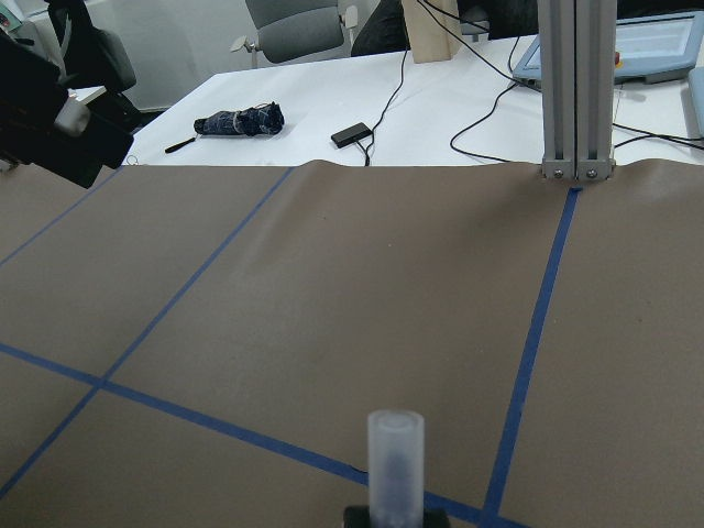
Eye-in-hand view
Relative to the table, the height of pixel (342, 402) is 0 millimetres.
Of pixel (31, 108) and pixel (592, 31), pixel (592, 31) is lower.
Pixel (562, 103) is 92 millimetres above the table.
